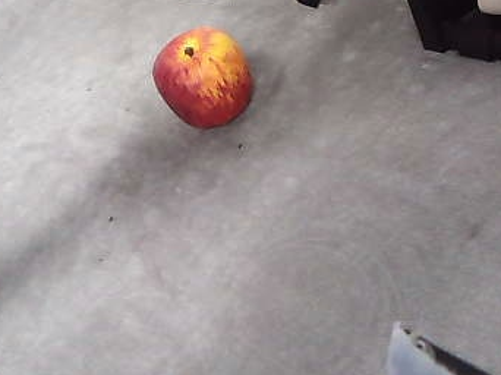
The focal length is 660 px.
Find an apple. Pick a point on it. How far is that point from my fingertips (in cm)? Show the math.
Where the fingertips would meet: at (178, 342), depth ≈ 13.4 cm
Apple: at (201, 69), depth ≈ 48.5 cm
Ahead = object depth − fingertip depth = 48.5 − 13.4 = 35.1 cm
Right of the fingertips ≈ 1.7 cm
Down from the fingertips ≈ -13.3 cm
Total distance = √(ahead² + right² + down²) = √(35.1² + 1.7² + (-13.3)²) = 37.6 cm
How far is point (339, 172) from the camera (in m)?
0.445
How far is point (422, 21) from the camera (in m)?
0.445
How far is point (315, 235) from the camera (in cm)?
42.6
